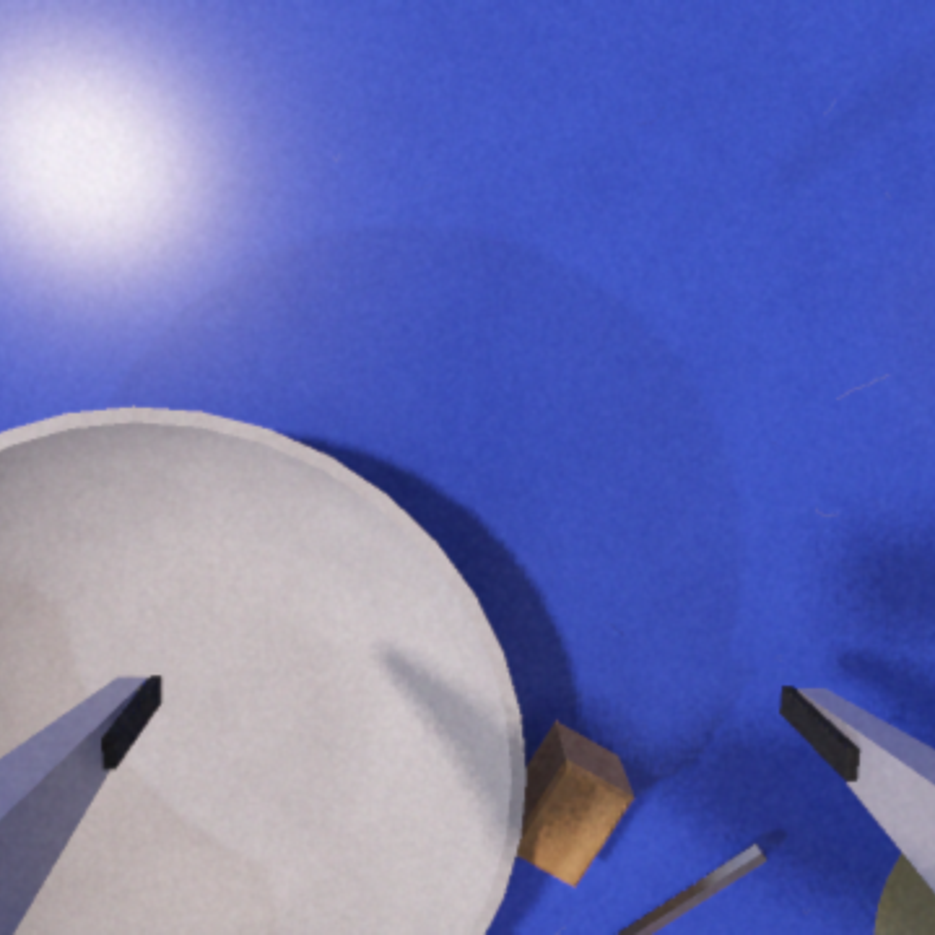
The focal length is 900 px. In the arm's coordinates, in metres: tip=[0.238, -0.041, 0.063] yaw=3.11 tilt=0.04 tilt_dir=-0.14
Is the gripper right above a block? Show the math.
Block: pixel (570, 803)
Going straight down, the gripper lands at: (468, 613)
Error right in the picture ≈ 0.025 m
Error up in the picture ≈ -0.047 m
Picture right, in the arm's axes = (cos(yaw), sin(yaw)) = (cos(3.11), sin(3.11)) = (-1.000, 0.032)
Picture up, in the arm's axes = (-sin(yaw), cos(yaw)) = (-0.032, -1.000)
Move = error right × picture right + error up × picture up = 0.025 × (-1.000, 0.032) + (-0.047) × (-0.032, -1.000) = (-0.023, 0.048) m
New position = tip + move = (0.238, -0.041) + (-0.023, 0.048) = (0.215, 0.007) m
Distance to move = √((-0.023)² + 0.048²) = 0.053 m
Lined up (within 0.02 m)? 0.053 ≥ 0.02, so no
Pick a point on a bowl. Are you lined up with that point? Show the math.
Bowl: pixel (261, 642)
Going straight down, the gripper lands at: (468, 613)
Error right in the picture ≈ -0.048 m
Error up in the picture ≈ -0.019 m
Picture right, in the arm's axes = (cos(yaw), sin(yaw)) = (cos(3.11), sin(3.11)) = (-1.000, 0.032)
Picture up, in the arm's axes = (-sin(yaw), cos(yaw)) = (-0.032, -1.000)
Move = error right × picture right + error up × picture up = -0.048 × (-1.000, 0.032) + (-0.019) × (-0.032, -1.000) = (0.049, 0.017) m
New position = tip + move = (0.238, -0.041) + (0.049, 0.017) = (0.287, -0.024) m
Distance to move = √(0.049² + 0.017²) = 0.052 m
Lined up (within 0.02 m)? 0.052 ≥ 0.02, so no
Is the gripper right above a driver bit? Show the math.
Driver bit: pixel (697, 892)
Going straight down, the gripper lands at: (468, 613)
Error right in the picture ≈ 0.061 m
Error up in the picture ≈ -0.079 m
Picture right, in the arm's axes = (cos(yaw), sin(yaw)) = (cos(3.11), sin(3.11)) = (-1.000, 0.032)
Picture up, in the arm's axes = (-sin(yaw), cos(yaw)) = (-0.032, -1.000)
Move = error right × picture right + error up × picture up = 0.061 × (-1.000, 0.032) + (-0.079) × (-0.032, -1.000) = (-0.058, 0.081) m
New position = tip + move = (0.238, -0.041) + (-0.058, 0.081) = (0.180, 0.040) m
Distance to move = √((-0.058)² + 0.081²) = 0.100 m
Lined up (within 0.02 m)? 0.100 ≥ 0.02, so no
